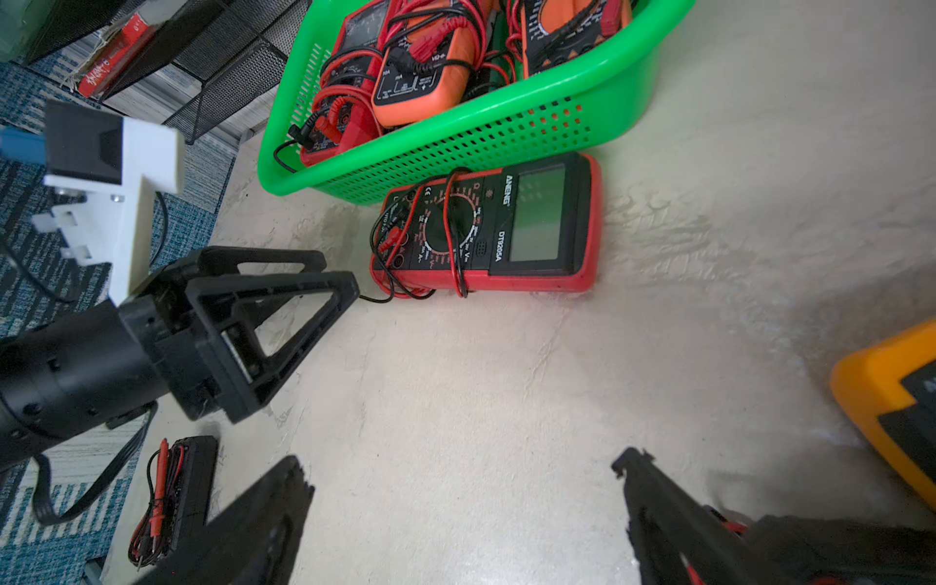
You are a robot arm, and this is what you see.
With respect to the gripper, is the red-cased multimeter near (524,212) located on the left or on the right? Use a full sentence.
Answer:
Relative to the gripper, the red-cased multimeter near (524,212) is on the right.
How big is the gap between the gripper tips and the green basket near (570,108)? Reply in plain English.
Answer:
Straight-line range from the fingertips to the green basket near (570,108): 19.5cm.
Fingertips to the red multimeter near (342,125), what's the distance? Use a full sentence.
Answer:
The red multimeter near (342,125) is located 29.1cm from the end effector's fingertips.
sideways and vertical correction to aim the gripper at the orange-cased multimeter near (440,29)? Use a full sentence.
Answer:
For a straight-on approach to the orange-cased multimeter near (440,29), shift the end effector 1.8cm to the left and 13.9cm up.
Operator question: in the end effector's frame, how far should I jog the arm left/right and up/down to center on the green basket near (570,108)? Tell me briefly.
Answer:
Shift 6.3cm to the right and 9.1cm up.
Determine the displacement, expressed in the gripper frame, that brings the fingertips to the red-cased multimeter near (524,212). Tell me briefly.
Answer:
Move the gripper 4.1cm to the right, 3.2cm up and 16.1cm forward.
